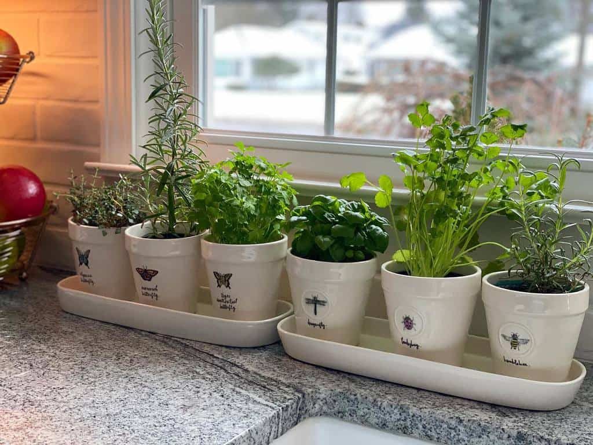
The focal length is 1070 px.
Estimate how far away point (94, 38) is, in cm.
145.4
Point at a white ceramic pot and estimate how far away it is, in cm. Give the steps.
Location: (532, 329)
Opposite edges: (482, 292), (571, 358)
Apparent size = sqrt((571 - 482)^2 + (358 - 292)^2) = 111 px
Physical size ≈ 10.8 cm
Distance from the camera = focal length * physical size / apparent size = 1070 * 10.8 / 111 = 104.1 cm
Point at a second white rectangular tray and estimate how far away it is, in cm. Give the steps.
Location: (427, 370)
Opposite edges: (280, 337), (574, 394)
Apparent size = sqrt((574 - 280)^2 + (394 - 337)^2) = 299 px
Physical size ≈ 30.4 cm
Distance from the camera = focal length * physical size / apparent size = 1070 * 30.4 / 299 = 108.8 cm
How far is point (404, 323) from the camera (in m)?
1.100
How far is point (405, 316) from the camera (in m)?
1.097
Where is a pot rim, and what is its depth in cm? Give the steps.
Location: (524, 293)
Opposite edges: (482, 282), (588, 293)
Apparent size = sqrt((588 - 482)^2 + (293 - 282)^2) = 107 px
Physical size ≈ 10.7 cm
Distance from the camera = focal length * physical size / apparent size = 1070 * 10.7 / 107 = 107.0 cm
